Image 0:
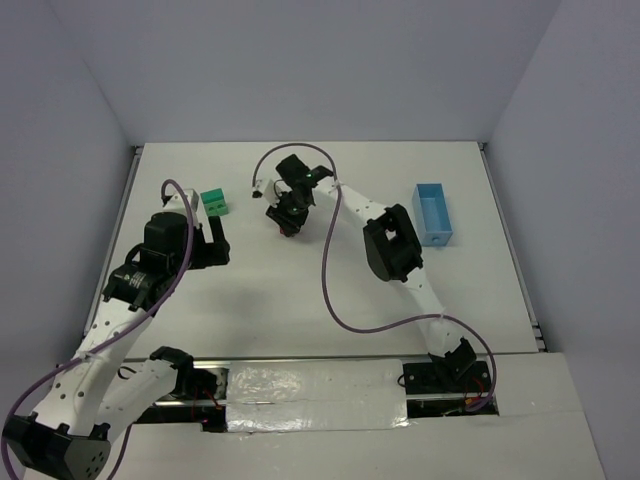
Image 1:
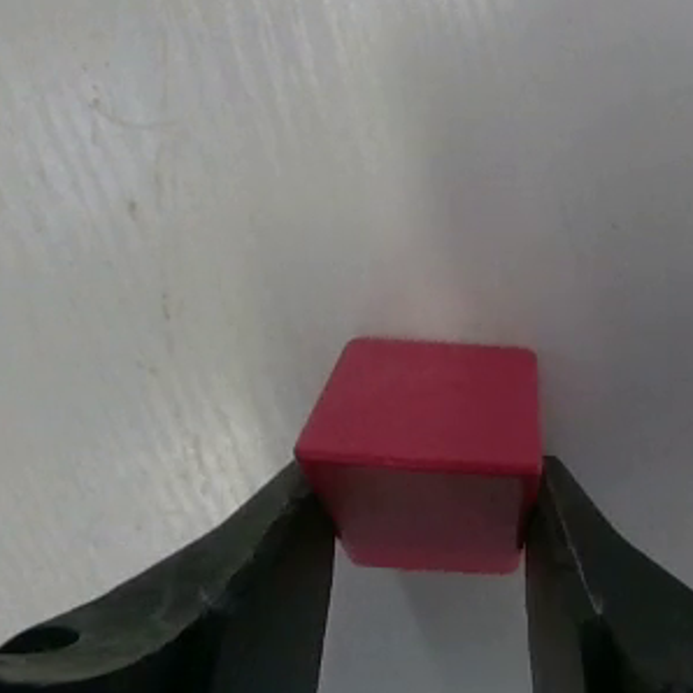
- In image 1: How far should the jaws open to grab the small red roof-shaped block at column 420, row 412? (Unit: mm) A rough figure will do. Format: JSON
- {"answer_mm": 33}
